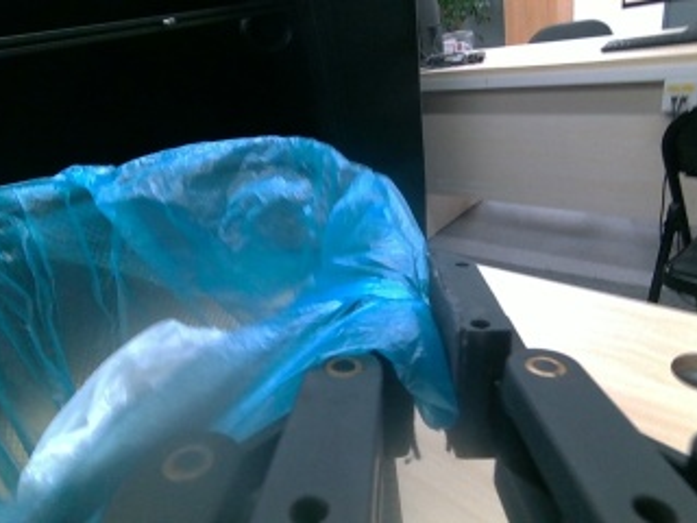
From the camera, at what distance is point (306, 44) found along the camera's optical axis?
163.8 centimetres

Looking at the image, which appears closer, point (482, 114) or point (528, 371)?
point (528, 371)

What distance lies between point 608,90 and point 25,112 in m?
1.588

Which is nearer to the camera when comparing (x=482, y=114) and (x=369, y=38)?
(x=369, y=38)

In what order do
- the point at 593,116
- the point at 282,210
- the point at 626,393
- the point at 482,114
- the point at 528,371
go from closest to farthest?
the point at 528,371
the point at 282,210
the point at 626,393
the point at 593,116
the point at 482,114

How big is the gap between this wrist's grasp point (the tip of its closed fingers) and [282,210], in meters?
0.092

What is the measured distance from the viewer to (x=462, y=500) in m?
0.345

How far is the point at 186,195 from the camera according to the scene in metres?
0.193

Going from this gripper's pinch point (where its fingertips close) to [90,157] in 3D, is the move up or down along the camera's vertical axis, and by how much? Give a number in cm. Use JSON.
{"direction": "up", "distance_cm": 28.5}

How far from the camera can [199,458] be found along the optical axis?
6.2 cm

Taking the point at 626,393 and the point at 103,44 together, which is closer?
the point at 626,393

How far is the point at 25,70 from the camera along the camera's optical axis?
45.52 inches

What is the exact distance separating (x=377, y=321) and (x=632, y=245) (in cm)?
206.5

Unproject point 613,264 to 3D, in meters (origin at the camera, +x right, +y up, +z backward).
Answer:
(1.002, -0.012, -1.732)

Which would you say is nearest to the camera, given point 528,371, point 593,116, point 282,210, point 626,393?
point 528,371

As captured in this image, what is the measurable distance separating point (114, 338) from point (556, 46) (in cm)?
200.3

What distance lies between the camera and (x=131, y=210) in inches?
7.56

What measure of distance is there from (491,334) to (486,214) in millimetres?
2362

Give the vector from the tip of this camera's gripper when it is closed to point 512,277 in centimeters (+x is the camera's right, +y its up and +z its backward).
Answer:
(19.4, -1.4, -47.7)

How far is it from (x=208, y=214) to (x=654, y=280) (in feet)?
3.603

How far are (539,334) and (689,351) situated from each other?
134 millimetres

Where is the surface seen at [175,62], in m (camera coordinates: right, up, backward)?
(-0.508, 0.588, -1.419)

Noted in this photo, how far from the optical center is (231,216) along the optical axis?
19.3 centimetres

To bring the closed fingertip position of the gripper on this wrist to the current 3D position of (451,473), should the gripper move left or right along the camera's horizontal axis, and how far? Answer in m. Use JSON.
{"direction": "right", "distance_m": 0.066}

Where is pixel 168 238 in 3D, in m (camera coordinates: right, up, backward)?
(-0.072, 0.009, -0.195)

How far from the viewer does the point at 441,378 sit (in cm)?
8.5

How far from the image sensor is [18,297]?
0.624 feet
